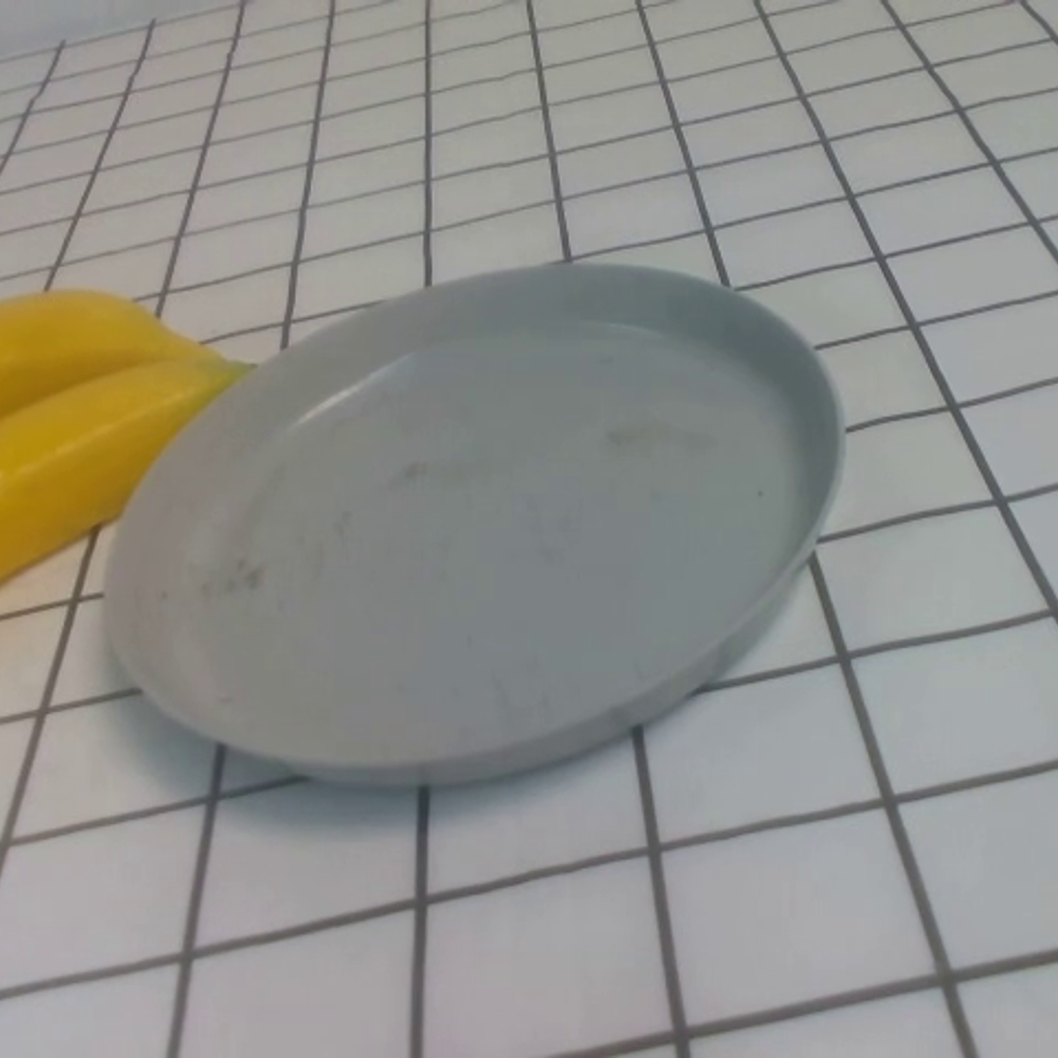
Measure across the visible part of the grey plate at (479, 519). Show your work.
True size ≈ 18.8 cm
Opposite edges: (112, 642), (841, 417)
Size in the image = sqrt((841 - 112)^2 + (642 - 417)^2) = 763 px
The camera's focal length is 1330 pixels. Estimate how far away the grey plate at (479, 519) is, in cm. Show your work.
Depth = focal length * true size / size in the image = 1330 * 18.8 / 763 = 32.8 cm
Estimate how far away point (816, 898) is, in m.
0.260
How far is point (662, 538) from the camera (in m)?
0.338
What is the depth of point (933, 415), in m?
0.362
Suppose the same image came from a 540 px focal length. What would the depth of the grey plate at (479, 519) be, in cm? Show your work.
Depth = focal length * true size / size in the image = 540 * 18.8 / 763 = 13.3 cm
